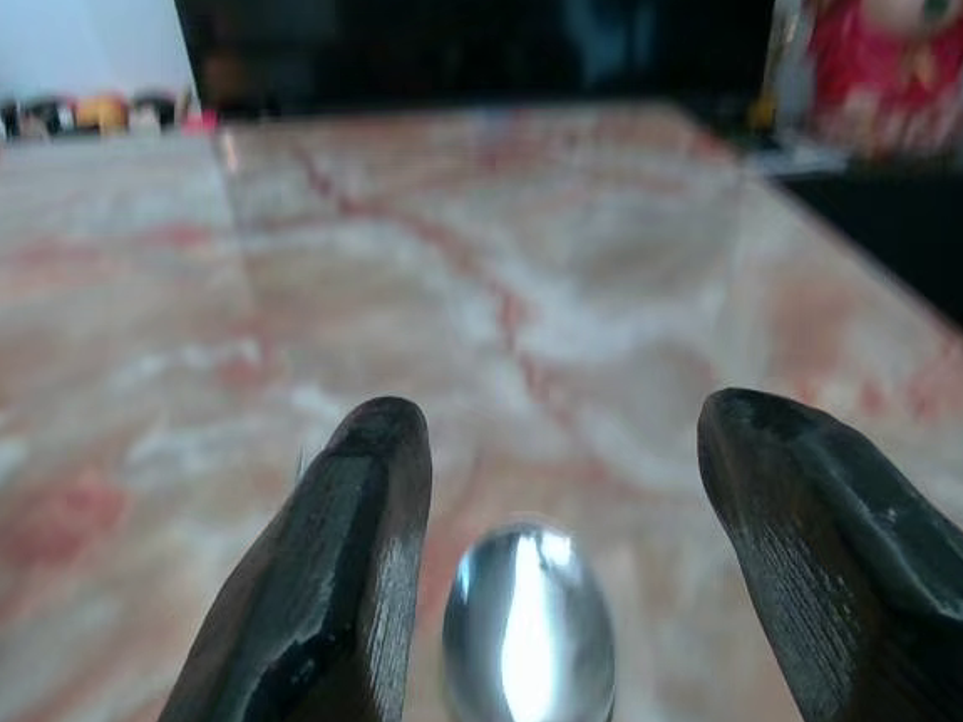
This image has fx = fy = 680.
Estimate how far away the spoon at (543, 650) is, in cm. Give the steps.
Actual size ~ 3.8 cm
Edges: (444, 650), (613, 650)
Size in the image = 613 - 444 = 169 px
Distance = focal length * actual size / size in the image = 680 * 3.8 / 169 = 15.3 cm
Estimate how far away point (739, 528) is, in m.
0.09
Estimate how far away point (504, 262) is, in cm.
37.5
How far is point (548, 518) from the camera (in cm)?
20.4
